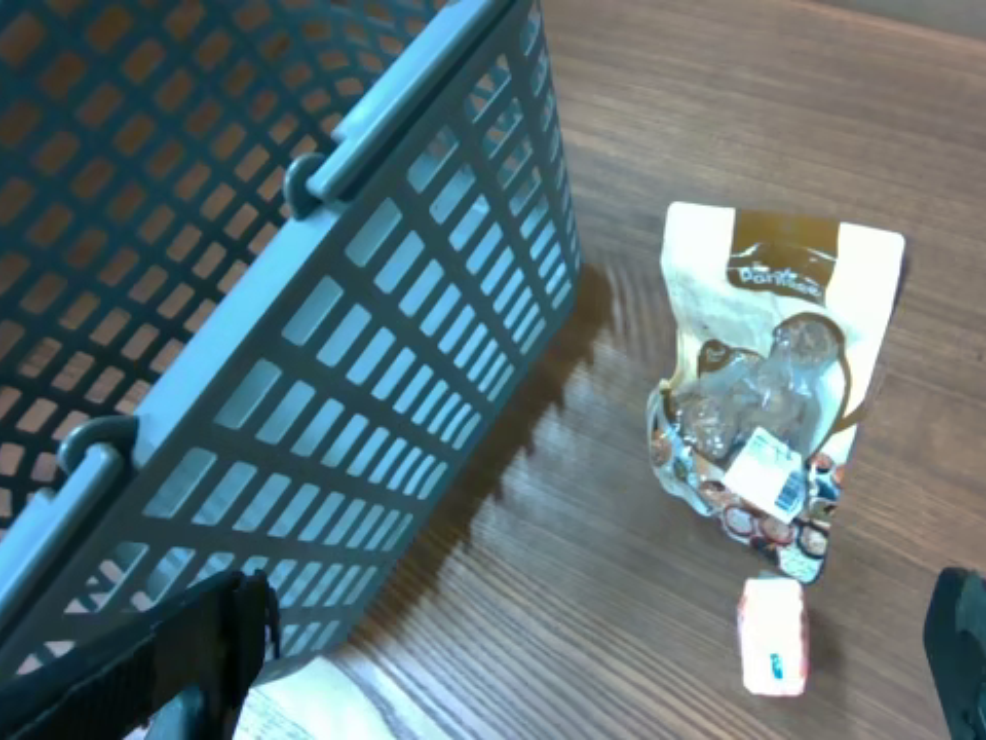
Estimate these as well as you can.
Lateral shift needed to align the end effector with the grey basket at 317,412?
A) 4.3 inches to the right
B) 4.3 inches to the left
B

Lateral shift needed to align the end effector with the packet at 783,280?
A) 4.7 inches to the right
B) 4.7 inches to the left
A

The packet at 783,280 — depth?
A) 9.2 inches
B) 16.6 inches
B

Along the approach axis only, how far from the fingertips to the grey basket?
A) 6.3 inches
B) 12.3 inches
A

